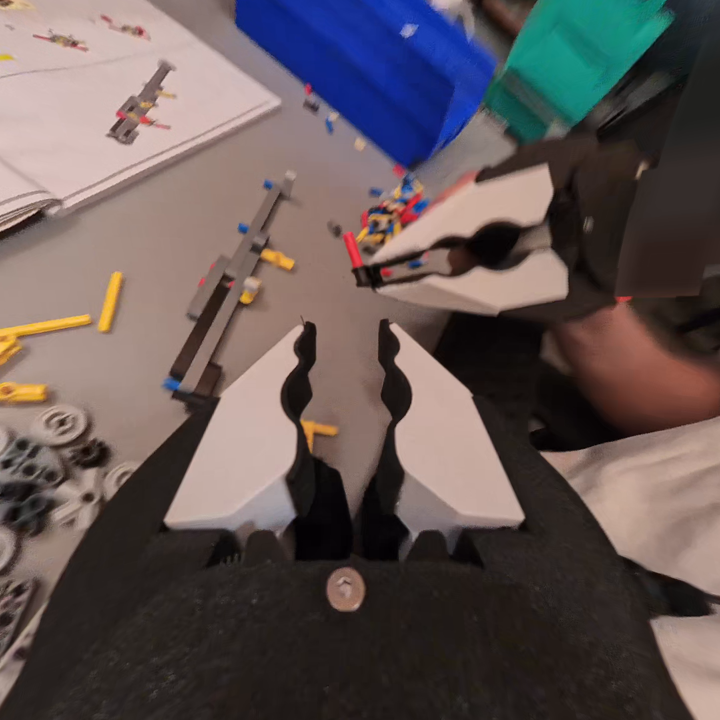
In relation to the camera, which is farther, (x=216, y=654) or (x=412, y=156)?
(x=412, y=156)

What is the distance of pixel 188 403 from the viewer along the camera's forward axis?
0.162m

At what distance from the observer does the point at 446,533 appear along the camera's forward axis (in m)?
0.064

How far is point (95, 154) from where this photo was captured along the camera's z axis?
21.5cm

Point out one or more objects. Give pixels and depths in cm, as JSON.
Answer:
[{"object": "loose yellow beam", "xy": [109, 295], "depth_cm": 17.7}, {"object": "green bin", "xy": [582, 51], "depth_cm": 92.3}, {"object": "red pin", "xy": [352, 251], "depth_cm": 14.7}, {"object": "grey table", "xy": [154, 238], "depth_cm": 21.1}, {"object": "long grey-and-black beam assembly", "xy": [228, 288], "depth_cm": 21.3}, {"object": "blue bin", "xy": [365, 64], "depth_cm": 35.4}]

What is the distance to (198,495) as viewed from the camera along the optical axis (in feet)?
0.216

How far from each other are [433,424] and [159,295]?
0.619 ft

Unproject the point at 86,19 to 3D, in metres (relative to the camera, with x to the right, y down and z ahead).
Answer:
(-0.234, -0.291, 0.274)

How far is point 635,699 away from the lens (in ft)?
0.138

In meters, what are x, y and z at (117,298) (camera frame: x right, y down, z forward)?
(-0.138, -0.035, 0.180)

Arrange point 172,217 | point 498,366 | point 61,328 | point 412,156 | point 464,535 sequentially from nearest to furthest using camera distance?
point 464,535 < point 61,328 < point 172,217 < point 498,366 < point 412,156

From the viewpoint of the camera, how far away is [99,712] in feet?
0.121

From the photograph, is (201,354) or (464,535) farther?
(201,354)

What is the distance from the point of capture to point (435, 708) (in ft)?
0.126

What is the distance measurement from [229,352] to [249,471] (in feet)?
0.468

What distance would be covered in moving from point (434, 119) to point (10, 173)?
367 millimetres

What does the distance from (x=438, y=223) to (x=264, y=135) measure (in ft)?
0.854

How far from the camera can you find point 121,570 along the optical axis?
0.054 m
